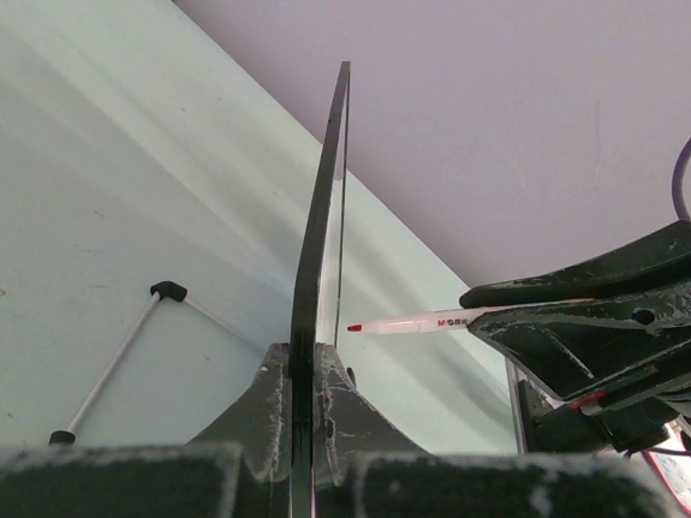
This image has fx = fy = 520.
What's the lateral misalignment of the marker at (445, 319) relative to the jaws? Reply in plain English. Lining my fingers up with the marker at (445, 319) takes a sideways move of 2.7 in right.
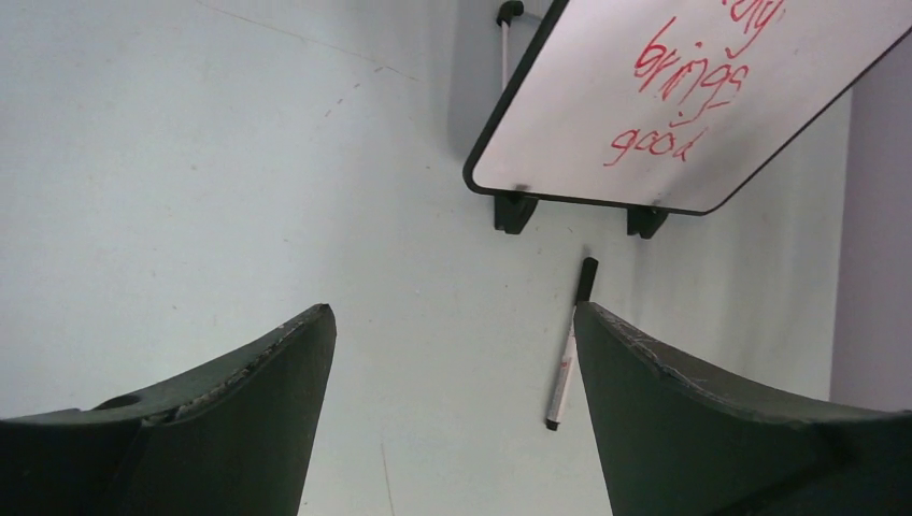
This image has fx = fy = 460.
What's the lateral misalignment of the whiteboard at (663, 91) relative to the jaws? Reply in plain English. Lining my fingers up with the whiteboard at (663, 91) takes a sideways move of 5.2 in right.
